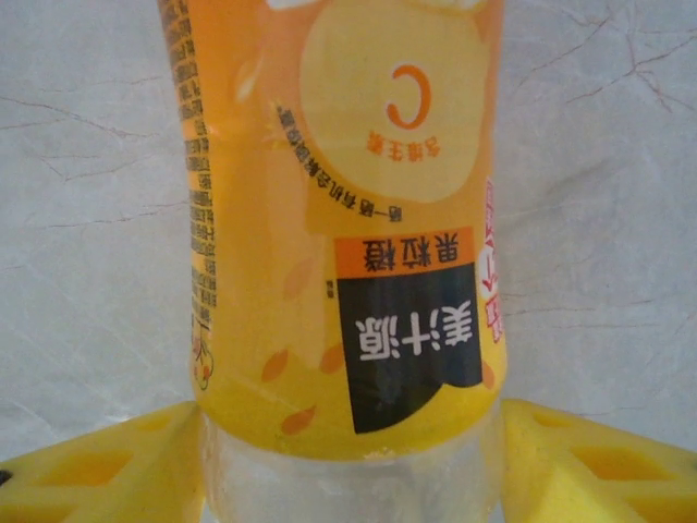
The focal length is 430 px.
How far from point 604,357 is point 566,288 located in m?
0.024

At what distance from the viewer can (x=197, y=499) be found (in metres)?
0.082

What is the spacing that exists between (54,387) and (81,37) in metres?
0.106

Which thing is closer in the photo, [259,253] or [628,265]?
[259,253]

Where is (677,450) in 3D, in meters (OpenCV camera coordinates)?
(0.053, 0.030, 0.067)

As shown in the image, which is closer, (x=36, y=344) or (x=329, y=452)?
(x=329, y=452)

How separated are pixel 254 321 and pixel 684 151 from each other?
0.110m

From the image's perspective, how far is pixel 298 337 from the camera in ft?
0.203

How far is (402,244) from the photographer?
0.196 feet

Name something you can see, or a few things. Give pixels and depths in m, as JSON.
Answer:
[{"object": "orange bottle", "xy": [339, 218], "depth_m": 0.059}]

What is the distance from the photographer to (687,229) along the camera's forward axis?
0.108 metres

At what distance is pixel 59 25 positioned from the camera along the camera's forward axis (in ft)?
0.362

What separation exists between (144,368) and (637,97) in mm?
154

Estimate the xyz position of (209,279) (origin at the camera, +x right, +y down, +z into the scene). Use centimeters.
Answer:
(-2.1, 0.3, 6.8)

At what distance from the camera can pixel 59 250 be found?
126mm

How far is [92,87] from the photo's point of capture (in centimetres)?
11.3

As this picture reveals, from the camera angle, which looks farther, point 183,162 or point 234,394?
point 183,162

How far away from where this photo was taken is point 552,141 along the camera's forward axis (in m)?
0.106
